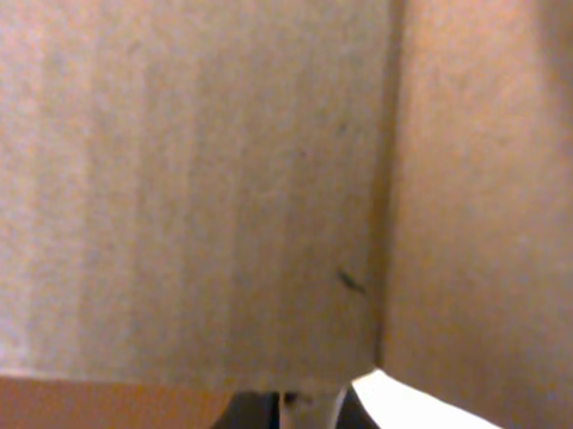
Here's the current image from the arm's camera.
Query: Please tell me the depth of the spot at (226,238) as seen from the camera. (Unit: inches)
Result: 2.3 inches
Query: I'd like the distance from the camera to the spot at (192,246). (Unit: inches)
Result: 2.3 inches
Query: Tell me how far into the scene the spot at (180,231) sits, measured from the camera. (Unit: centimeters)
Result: 5.7 centimeters
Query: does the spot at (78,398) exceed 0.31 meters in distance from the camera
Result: no
